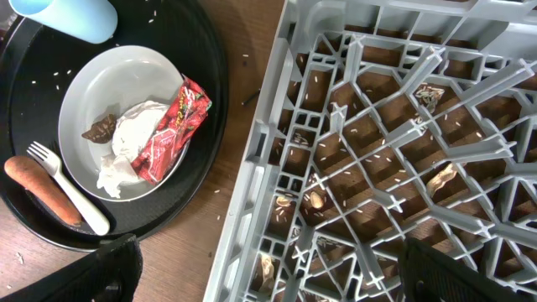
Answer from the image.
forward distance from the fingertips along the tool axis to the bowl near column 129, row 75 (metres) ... 0.279
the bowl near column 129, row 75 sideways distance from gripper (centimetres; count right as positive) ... -17.6
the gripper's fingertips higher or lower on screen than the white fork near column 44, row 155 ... lower
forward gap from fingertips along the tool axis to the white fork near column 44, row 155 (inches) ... 9.8
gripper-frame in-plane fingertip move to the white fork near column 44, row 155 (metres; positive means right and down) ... [-0.298, 0.084]
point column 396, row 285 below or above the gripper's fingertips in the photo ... below
